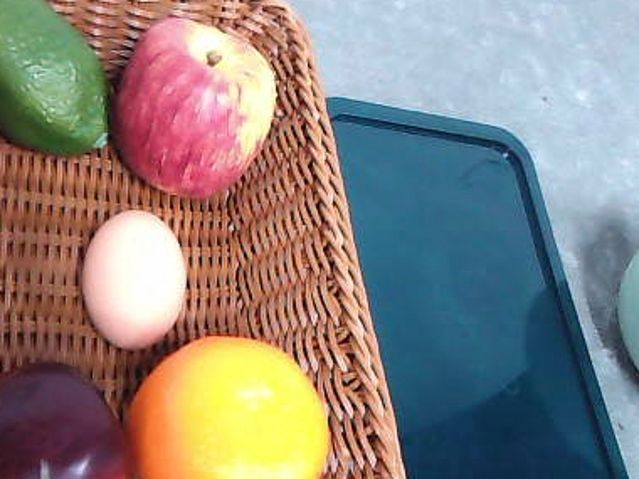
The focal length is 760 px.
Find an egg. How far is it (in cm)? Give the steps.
Position in the image: (133, 278)
Edges: (135, 210), (135, 350)
Span in pixels = 350 - 210 = 140 px
Physical span ~ 5.9 cm
Depth = focal length * physical span / span in pixels = 760 * 5.9 / 140 = 32.0 cm
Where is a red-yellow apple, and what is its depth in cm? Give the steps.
Position in the image: (195, 108)
Edges: (154, 185), (230, 34)
Span in pixels = sqrt((230 - 154)**2 + (185 - 34)**2) = 169 px
Physical span ~ 7.5 cm
Depth = focal length * physical span / span in pixels = 760 * 7.5 / 169 = 33.7 cm
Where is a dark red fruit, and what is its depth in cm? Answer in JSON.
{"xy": [22, 447], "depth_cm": 24.2}
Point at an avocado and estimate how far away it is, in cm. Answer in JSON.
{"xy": [22, 68], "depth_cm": 31.6}
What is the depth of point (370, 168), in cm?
45.1
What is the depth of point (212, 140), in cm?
32.9
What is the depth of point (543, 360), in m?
0.442
